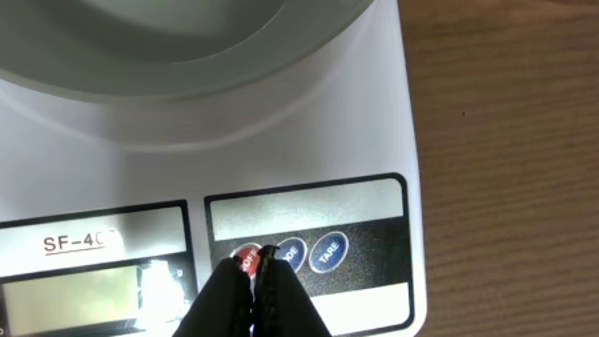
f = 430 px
### For a two-finger grasp, how wide is the display at pixel (76, 300)? (Unit: centimeters) Digits only.
1.7

### If you measured the display at pixel (76, 300) with a tape, what would you get along its longest side? (Unit: centimeters) Digits only.
4.1

